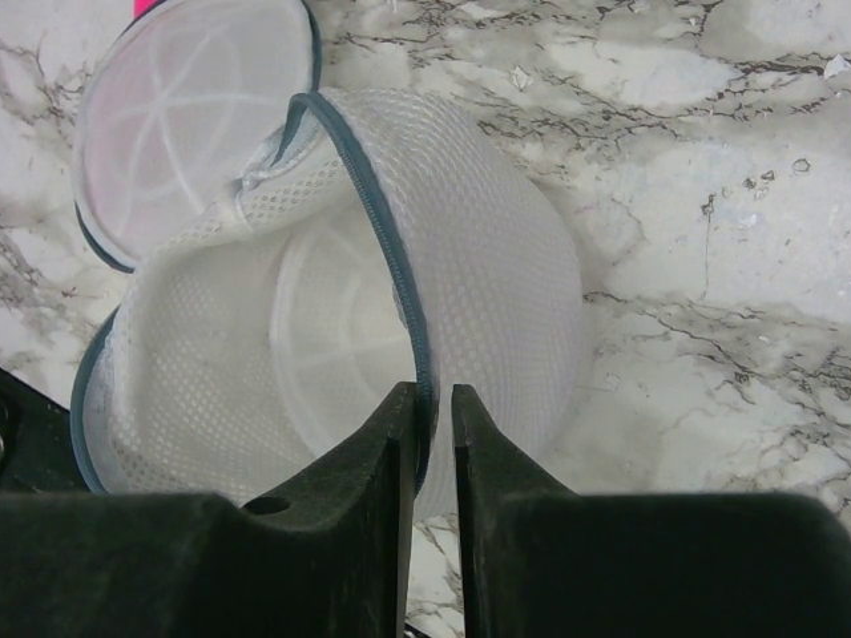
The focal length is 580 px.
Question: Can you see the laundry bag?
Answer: yes

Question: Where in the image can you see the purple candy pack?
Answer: purple candy pack not visible

